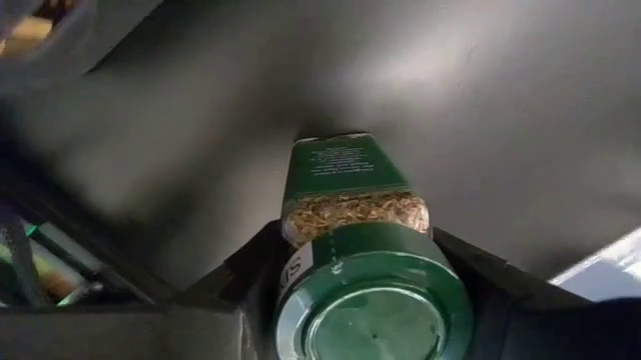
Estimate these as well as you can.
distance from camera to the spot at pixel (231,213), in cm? 17.3
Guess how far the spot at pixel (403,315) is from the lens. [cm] 6.6
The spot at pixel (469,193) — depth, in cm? 18.6
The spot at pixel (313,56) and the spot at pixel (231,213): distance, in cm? 9.1
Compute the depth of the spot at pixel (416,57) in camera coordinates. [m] 0.157
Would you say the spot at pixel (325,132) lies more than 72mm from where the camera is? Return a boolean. true
